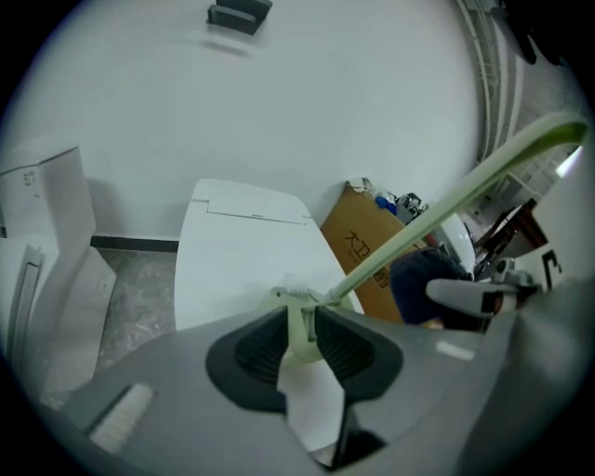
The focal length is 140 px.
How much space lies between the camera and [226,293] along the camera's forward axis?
0.21 m

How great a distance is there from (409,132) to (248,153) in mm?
966

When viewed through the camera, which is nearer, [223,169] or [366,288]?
[223,169]

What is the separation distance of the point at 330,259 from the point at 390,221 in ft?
1.26

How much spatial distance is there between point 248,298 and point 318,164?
25.22 inches

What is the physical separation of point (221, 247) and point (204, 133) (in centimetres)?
44.0

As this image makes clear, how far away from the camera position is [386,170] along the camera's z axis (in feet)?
2.61

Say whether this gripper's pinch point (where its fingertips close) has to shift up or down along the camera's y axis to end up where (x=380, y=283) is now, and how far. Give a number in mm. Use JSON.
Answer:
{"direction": "down", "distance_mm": 156}

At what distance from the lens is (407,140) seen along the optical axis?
66.8 centimetres

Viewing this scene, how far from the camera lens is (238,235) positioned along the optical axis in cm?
31.1

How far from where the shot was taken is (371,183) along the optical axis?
73.6 centimetres

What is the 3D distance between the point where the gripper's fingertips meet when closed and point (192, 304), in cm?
19.3

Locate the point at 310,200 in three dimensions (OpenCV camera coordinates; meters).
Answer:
(0.060, -0.212, 0.773)

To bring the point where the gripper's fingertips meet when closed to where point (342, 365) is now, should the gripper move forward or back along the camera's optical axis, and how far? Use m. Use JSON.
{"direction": "back", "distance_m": 0.044}

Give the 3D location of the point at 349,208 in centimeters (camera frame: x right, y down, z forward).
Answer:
(27.7, -16.6, 76.3)

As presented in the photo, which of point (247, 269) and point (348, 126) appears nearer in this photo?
point (247, 269)

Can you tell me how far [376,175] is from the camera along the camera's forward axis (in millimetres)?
797

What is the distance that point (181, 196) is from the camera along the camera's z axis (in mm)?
486

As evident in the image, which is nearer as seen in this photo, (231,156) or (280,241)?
(280,241)

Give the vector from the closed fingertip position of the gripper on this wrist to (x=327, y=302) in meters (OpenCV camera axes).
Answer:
(0.020, 0.013, 0.024)

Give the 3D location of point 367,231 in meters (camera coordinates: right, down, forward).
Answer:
(0.337, -0.030, 0.661)

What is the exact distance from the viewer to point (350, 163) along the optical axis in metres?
0.68

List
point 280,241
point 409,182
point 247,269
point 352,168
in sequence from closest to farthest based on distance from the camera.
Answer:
1. point 247,269
2. point 280,241
3. point 352,168
4. point 409,182

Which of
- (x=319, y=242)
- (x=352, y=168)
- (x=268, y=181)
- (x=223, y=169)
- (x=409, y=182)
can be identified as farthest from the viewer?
(x=409, y=182)

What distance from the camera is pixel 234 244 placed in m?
0.29

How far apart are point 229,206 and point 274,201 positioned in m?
0.17

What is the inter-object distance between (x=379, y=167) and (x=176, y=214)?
1.15 metres
